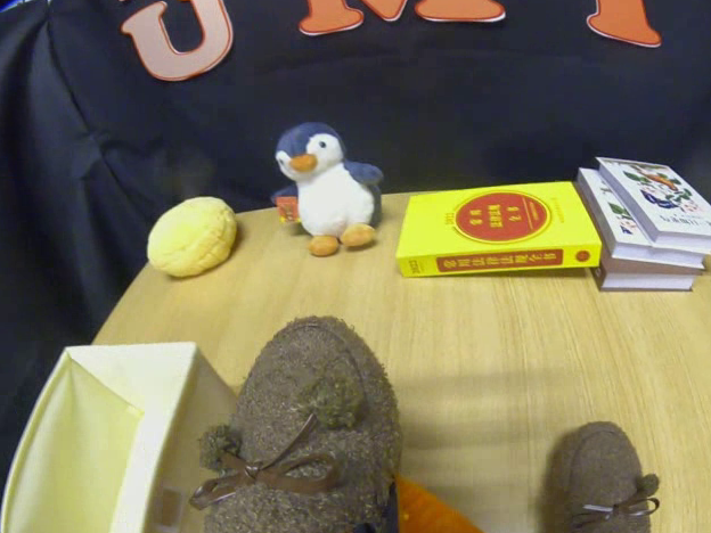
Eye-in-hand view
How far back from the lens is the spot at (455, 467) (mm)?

Approximately 277 millimeters.

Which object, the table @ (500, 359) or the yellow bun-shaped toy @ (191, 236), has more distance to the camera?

The yellow bun-shaped toy.

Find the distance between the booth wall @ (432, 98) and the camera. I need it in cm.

Approximately 59.8 centimeters.

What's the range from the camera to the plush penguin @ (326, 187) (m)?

Approximately 0.550 meters.

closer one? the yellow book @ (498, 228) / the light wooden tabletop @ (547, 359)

The light wooden tabletop.

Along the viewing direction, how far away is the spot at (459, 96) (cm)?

Approximately 57.9 centimeters.

